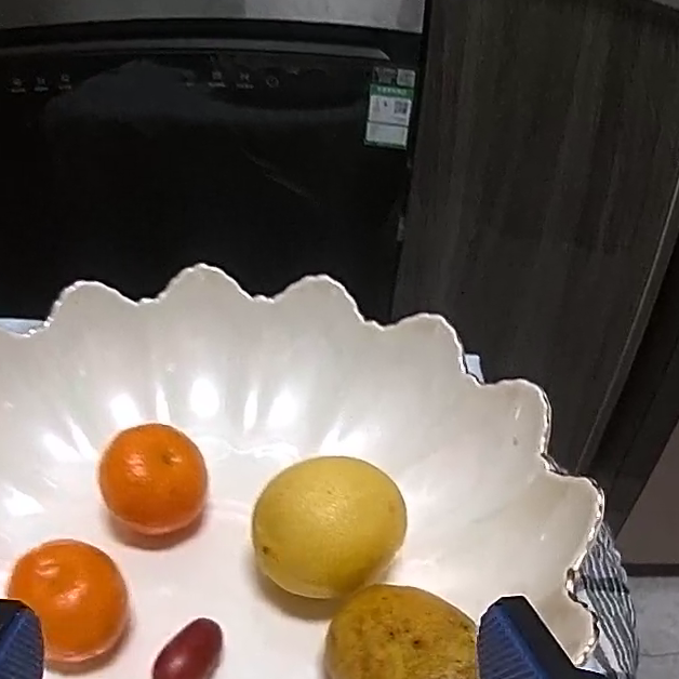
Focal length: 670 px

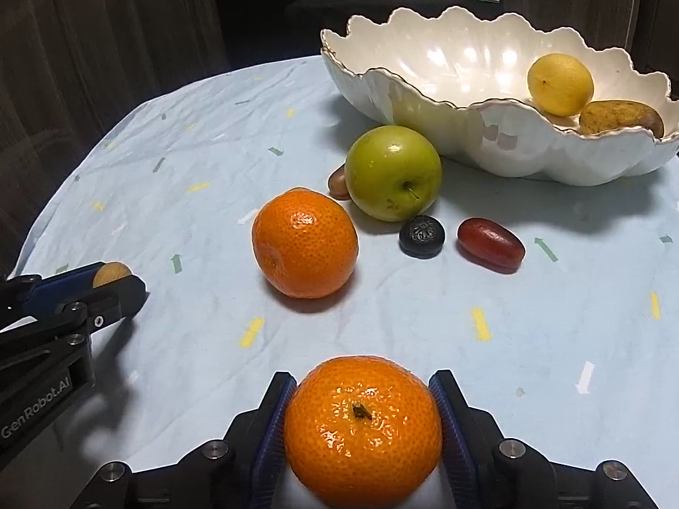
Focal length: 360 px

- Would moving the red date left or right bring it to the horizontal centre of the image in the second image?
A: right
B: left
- B
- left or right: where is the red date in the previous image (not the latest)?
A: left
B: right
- A
